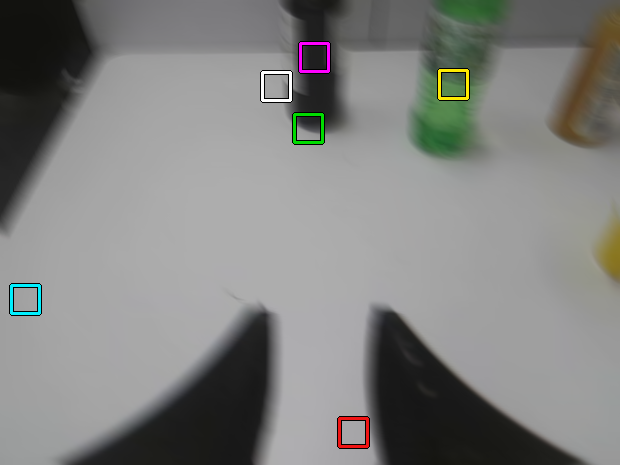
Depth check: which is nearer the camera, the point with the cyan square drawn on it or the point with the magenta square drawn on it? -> the point with the cyan square drawn on it
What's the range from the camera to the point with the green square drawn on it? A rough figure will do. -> approximately 53cm
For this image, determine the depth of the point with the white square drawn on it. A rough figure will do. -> approximately 58cm
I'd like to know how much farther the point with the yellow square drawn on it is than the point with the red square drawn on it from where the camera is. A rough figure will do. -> approximately 12cm
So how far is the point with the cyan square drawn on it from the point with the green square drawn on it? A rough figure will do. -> approximately 31cm
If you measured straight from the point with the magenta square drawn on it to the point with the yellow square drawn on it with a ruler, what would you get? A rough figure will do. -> approximately 14cm
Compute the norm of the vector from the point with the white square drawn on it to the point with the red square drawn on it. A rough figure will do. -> approximately 41cm
